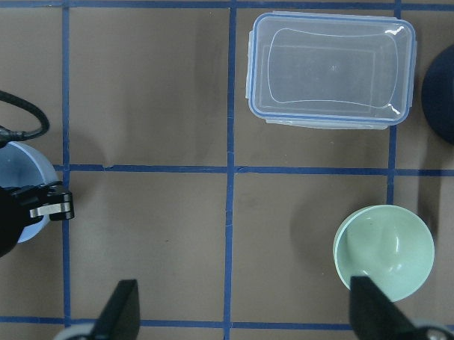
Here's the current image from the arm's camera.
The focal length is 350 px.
Query: 50 cm forward along the gripper axis — would that still leave it short of the green bowl at (383, 242)? Reply YES or NO.
Result: NO
Query: Which side of the fingers is the green bowl at (383, 242) on, and how far over, in centimetres? Tell me briefly.
Result: About 23.6 cm right, I think.
